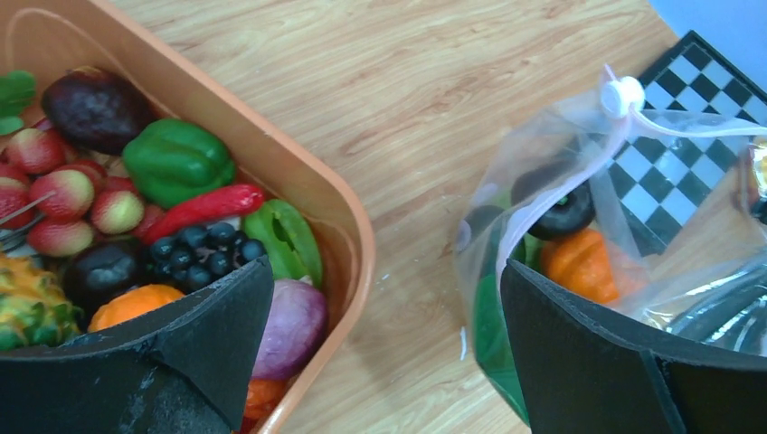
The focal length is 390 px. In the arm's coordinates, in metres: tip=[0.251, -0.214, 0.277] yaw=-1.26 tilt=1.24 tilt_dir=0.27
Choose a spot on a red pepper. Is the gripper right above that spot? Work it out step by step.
Red pepper: pixel (235, 199)
Spot straight below the gripper: (368, 302)
Offset right in the image: about -0.102 m
Offset up in the image: about 0.083 m
Image right, in the arm's axes = (cos(yaw), sin(yaw)) = (cos(-1.26), sin(-1.26)) = (0.306, -0.952)
Image up, in the arm's axes = (-sin(yaw), cos(yaw)) = (0.952, 0.306)
Move = offset right * image right + offset up * image up = -0.102 * (0.306, -0.952) + 0.083 * (0.952, 0.306) = (0.048, 0.123) m
Target = tip + move = (0.251, -0.214) + (0.048, 0.123) = (0.299, -0.091) m
Distance to move = sqrt(0.048^2 + 0.123^2) = 0.132 m
Lined up (within 0.02 m)? 0.132 >= 0.02, so no
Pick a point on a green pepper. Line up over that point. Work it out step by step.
Green pepper: pixel (176, 158)
Spot straight below the gripper: (368, 302)
Offset right in the image: about -0.156 m
Offset up in the image: about 0.119 m
Image right, in the arm's axes = (cos(yaw), sin(yaw)) = (cos(-1.26), sin(-1.26)) = (0.306, -0.952)
Image up, in the arm's axes = (-sin(yaw), cos(yaw)) = (0.952, 0.306)
Move = offset right * image right + offset up * image up = -0.156 * (0.306, -0.952) + 0.119 * (0.952, 0.306) = (0.066, 0.185) m
Target = tip + move = (0.251, -0.214) + (0.066, 0.185) = (0.317, -0.029) m
Distance to move = sqrt(0.066^2 + 0.185^2) = 0.196 m
Lined up already (within 0.02 m)? 0.196 >= 0.02, so no
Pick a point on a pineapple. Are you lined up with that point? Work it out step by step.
Pineapple: pixel (38, 314)
Spot straight below the gripper: (368, 302)
Offset right in the image: about -0.198 m
Offset up in the image: about -0.011 m
Image right, in the arm's axes = (cos(yaw), sin(yaw)) = (cos(-1.26), sin(-1.26)) = (0.306, -0.952)
Image up, in the arm's axes = (-sin(yaw), cos(yaw)) = (0.952, 0.306)
Move = offset right * image right + offset up * image up = -0.198 * (0.306, -0.952) + (-0.011) * (0.952, 0.306) = (-0.071, 0.185) m
Target = tip + move = (0.251, -0.214) + (-0.071, 0.185) = (0.180, -0.029) m
Distance to move = sqrt((-0.071)^2 + 0.185^2) = 0.198 m
Lined up (within 0.02 m)? 0.198 >= 0.02, so no
